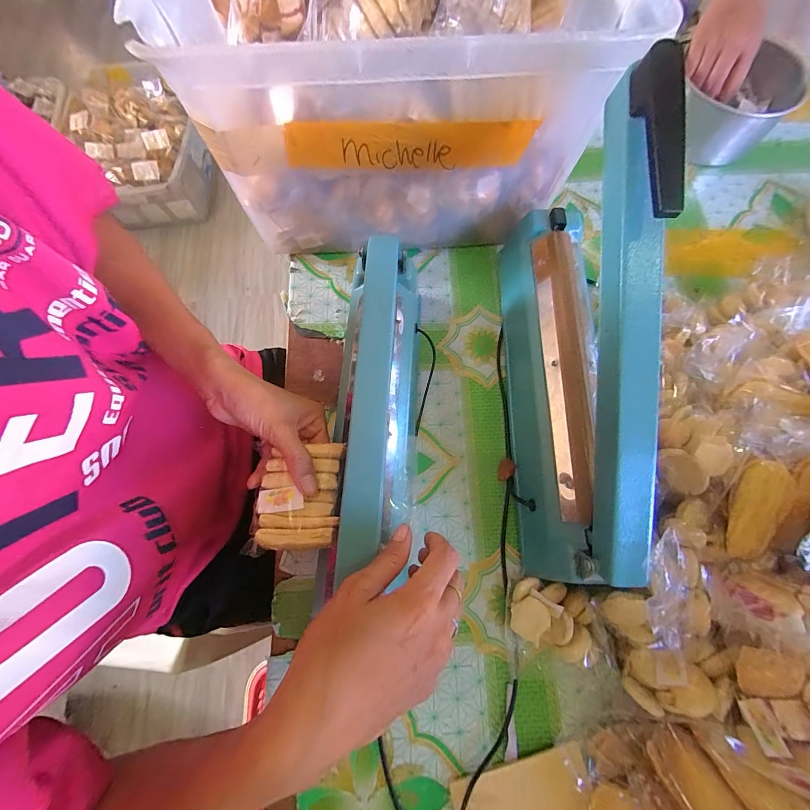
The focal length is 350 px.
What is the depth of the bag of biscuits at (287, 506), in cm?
27.8
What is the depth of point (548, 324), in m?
0.261
